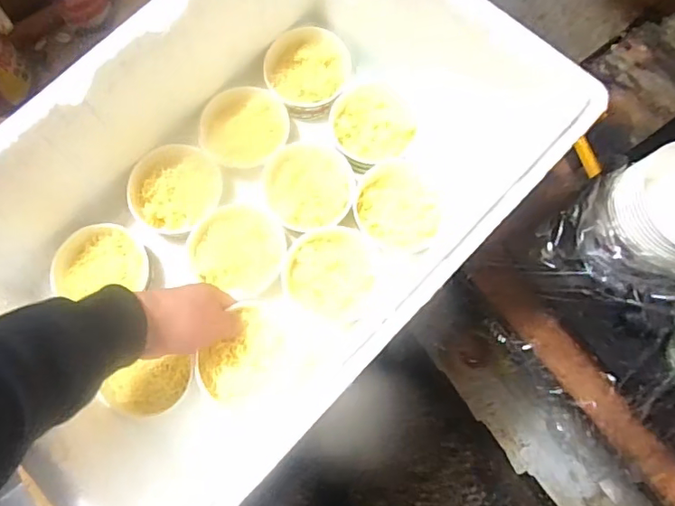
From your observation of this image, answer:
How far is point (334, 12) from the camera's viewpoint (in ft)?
1.929

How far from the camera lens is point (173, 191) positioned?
1.899 feet

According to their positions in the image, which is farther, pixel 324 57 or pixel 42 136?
pixel 324 57

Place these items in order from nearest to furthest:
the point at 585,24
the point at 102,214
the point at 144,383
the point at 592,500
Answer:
1. the point at 144,383
2. the point at 102,214
3. the point at 585,24
4. the point at 592,500

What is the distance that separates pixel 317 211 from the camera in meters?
0.599

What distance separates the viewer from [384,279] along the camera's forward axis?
0.602 m

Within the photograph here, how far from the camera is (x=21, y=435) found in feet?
0.974

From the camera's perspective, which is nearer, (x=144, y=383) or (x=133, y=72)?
(x=133, y=72)

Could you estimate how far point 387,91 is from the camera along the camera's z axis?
23.84 inches

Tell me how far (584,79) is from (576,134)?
0.146ft

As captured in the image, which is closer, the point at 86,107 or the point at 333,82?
the point at 86,107

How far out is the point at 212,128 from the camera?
1.981 feet

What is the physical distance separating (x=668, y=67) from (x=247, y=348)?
2.619ft

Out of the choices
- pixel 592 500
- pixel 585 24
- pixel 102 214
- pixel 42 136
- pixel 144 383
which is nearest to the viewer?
pixel 42 136

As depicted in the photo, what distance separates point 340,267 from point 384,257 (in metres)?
0.051

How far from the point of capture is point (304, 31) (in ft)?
2.024

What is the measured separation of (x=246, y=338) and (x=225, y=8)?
326mm

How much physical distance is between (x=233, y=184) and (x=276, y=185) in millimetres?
48

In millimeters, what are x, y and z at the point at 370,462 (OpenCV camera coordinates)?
(70, 495, 1291)

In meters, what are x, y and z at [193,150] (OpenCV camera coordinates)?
(-0.166, -0.118, 0.580)

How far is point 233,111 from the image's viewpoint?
605 millimetres

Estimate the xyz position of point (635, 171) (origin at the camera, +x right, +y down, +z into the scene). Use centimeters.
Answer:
(30.5, -8.7, 57.5)

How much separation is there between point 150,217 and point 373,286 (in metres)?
0.265
